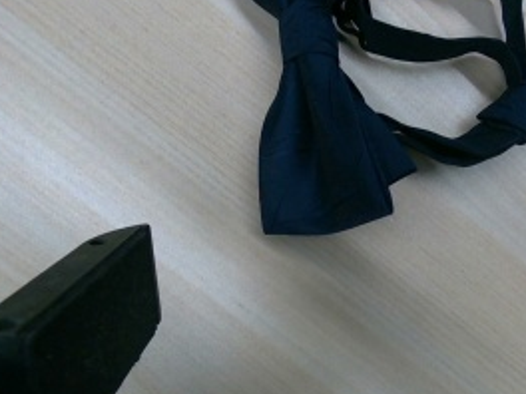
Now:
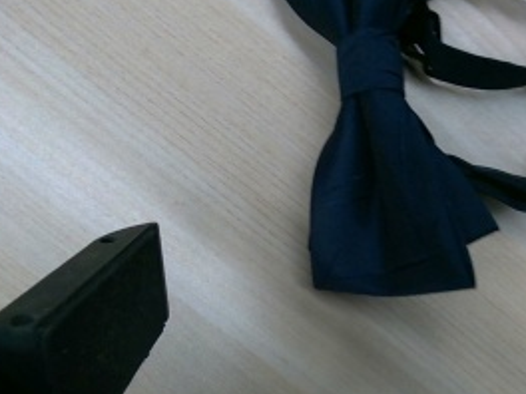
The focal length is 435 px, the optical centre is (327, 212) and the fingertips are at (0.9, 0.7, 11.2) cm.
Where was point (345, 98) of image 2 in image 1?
[286, 62]
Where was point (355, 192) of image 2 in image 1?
[297, 144]
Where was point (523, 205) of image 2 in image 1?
[446, 159]
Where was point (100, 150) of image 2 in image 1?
[72, 114]
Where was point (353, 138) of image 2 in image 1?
[293, 97]
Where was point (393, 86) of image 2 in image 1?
[325, 51]
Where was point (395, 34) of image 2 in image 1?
[329, 9]
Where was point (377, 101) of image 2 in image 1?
[311, 63]
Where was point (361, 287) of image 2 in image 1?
[303, 229]
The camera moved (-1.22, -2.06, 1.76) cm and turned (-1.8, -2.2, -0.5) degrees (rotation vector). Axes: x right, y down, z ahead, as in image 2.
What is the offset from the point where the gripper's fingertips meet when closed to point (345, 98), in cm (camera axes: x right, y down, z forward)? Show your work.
Match in image 1: (286, 62)
Lens distortion: small
Without the rotation = (286, 62) rotated by (1.8, 2.2, 0.5) degrees = (304, 47)
Shift in y = 47 - 98 = -51 px
Pixels from centre = 47 - 212 = -165 px
Depth = (focal length * move down - pixels from centre * move ahead) / shift = (435 * (-2.06) - (-165) * 1.76) / (-51) = (-896.1 - (-290.4)) / (-51) = -605.7 / (-51) = 11.9 cm
Right of the camera = (x - centre x) * depth / focal length = (345 - 327) * 11.9 / 435 = 0.5 cm
Down from the camera = (y - centre y) * depth / focal length = (98 - 212) * 11.9 / 435 = -3.1 cm
Offset = (right, down, depth) - fingertips = (0.5, -3.1, 11.9) - (0.9, 0.7, 11.2) = (-0.4, -3.8, 0.7) cm
Between the fingers? no
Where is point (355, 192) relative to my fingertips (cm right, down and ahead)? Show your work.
Match in image 1: (297, 144)
Lens distortion: small
Without the rotation = (297, 144) rotated by (1.8, 2.2, 0.5) degrees = (314, 130)
Shift in y = 130 - 192 = -62 px
Pixels from centre = 130 - 212 = -82 px
Depth = (focal length * move down - pixels from centre * move ahead) / shift = (435 * (-2.06) - (-82) * 1.76) / (-62) = (-896.1 - (-144.32)) / (-62) = -751.78 / (-62) = 12.1 cm
Right of the camera = (x - centre x) * depth / focal length = (355 - 327) * 12.1 / 435 = 0.8 cm
Down from the camera = (y - centre y) * depth / focal length = (192 - 212) * 12.1 / 435 = -0.6 cm
Offset = (right, down, depth) - fingertips = (0.8, -0.6, 12.1) - (0.9, 0.7, 11.2) = (-0.1, -1.3, 0.9) cm
Between the fingers? maybe
